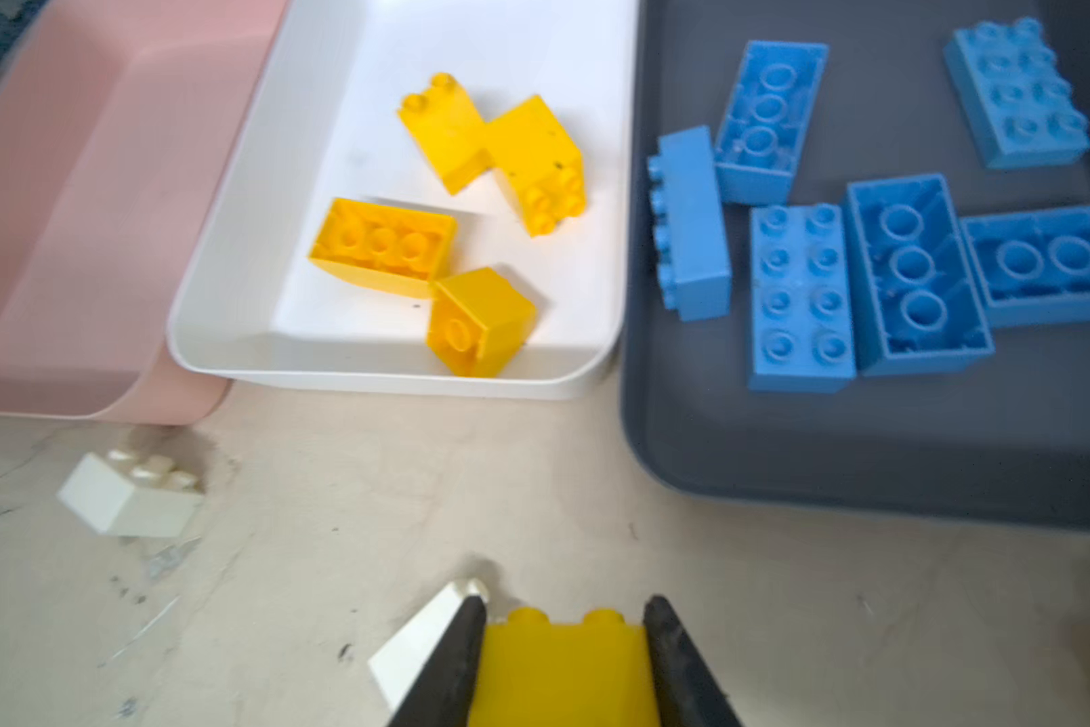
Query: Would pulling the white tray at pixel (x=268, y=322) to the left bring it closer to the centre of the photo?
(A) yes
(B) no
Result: (B)
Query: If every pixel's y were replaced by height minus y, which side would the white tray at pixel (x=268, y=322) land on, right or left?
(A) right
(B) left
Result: (B)
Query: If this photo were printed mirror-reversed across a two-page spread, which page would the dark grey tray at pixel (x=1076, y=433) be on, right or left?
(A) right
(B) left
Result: (B)
